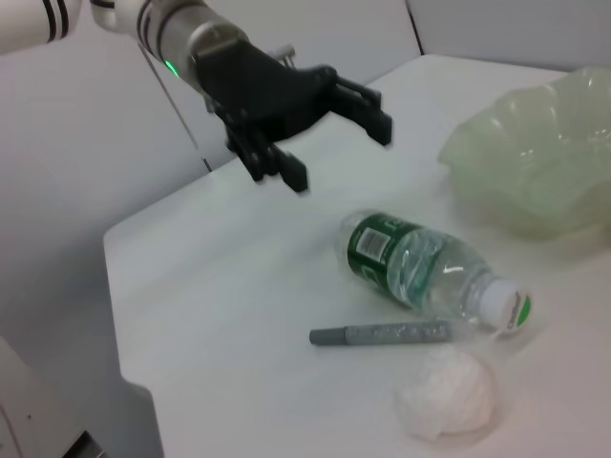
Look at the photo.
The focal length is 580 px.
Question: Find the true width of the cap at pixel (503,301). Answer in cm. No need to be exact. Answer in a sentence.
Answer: Edge to edge, the cap at pixel (503,301) spans 3 centimeters.

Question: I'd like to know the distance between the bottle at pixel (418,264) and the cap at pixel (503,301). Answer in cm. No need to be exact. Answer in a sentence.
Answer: distance from the bottle at pixel (418,264) to the cap at pixel (503,301) is roughly 7 centimeters

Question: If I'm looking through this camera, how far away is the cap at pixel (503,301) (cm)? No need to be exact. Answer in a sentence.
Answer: The distance between the lens and the cap at pixel (503,301) is 36 centimeters.

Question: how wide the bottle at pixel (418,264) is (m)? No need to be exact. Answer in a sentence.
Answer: The real-world width of the bottle at pixel (418,264) is close to 0.06 meters.

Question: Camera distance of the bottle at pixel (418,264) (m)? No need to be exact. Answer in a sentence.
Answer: The camera sees the bottle at pixel (418,264) at a depth of 0.41 meters.

